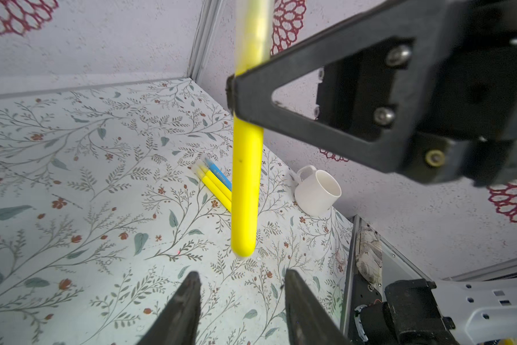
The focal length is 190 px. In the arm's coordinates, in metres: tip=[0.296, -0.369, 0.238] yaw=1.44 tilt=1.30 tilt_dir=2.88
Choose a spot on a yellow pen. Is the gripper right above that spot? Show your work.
Yellow pen: pixel (246, 179)
Spot straight below the gripper: (170, 343)
Error right in the picture ≈ -0.020 m, ignoring height (the point only appears right of the landing spot because of the viewpoint)
Error up in the picture ≈ 0.020 m
Picture right, in the arm's axes = (cos(yaw), sin(yaw)) = (cos(1.44), sin(1.44)) = (0.130, 0.991)
Picture up, in the arm's axes = (-sin(yaw), cos(yaw)) = (-0.991, 0.130)
Move = error right * picture right + error up * picture up = -0.020 * (0.130, 0.991) + 0.020 * (-0.991, 0.130) = (-0.022, -0.017) m
Goal = tip + move = (0.296, -0.369) + (-0.022, -0.017) = (0.274, -0.386) m
Distance to move = sqrt((-0.022)^2 + (-0.017)^2) = 0.028 m
Lined up (within 0.02 m)? 0.028 >= 0.02, so no
